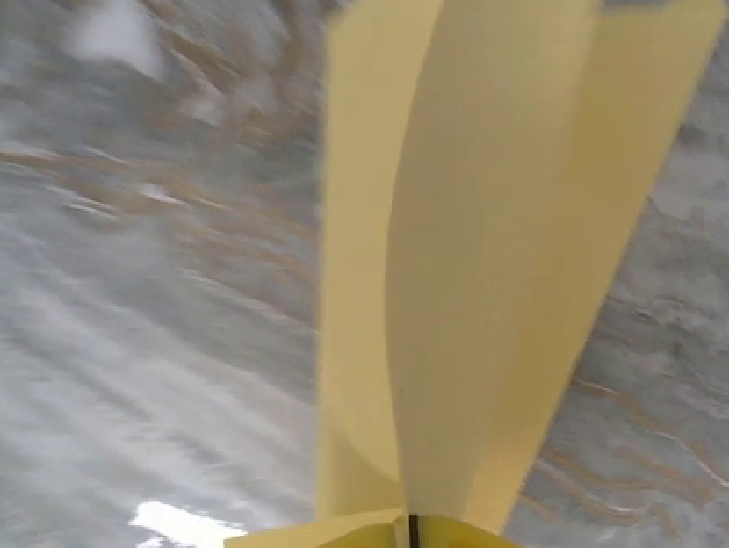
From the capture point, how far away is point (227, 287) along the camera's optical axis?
0.517 ft

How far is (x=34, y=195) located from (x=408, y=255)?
0.294 ft

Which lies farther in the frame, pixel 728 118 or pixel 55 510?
pixel 55 510

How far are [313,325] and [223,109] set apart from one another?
0.052 meters

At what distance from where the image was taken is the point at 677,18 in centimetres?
13.9

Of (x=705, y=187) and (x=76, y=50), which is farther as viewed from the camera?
(x=76, y=50)

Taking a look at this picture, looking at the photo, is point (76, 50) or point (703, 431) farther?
point (76, 50)

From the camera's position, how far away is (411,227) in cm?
15.1

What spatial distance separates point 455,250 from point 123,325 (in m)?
0.079

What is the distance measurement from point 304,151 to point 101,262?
0.180ft

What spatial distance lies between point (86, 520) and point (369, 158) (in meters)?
0.109

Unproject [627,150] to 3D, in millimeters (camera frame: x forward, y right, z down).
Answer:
(142, 55, -26)

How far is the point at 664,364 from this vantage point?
141 mm

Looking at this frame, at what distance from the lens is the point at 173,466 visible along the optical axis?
0.529 ft

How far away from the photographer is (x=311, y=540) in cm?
15.5

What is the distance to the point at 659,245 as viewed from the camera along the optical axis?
0.141 meters

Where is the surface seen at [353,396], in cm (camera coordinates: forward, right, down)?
(15.3, -0.2, 2.7)

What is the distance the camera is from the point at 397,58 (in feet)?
0.492

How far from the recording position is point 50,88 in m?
0.164

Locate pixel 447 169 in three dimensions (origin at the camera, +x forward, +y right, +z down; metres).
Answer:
(0.149, 0.018, -0.023)

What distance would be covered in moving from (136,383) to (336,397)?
4.8 cm
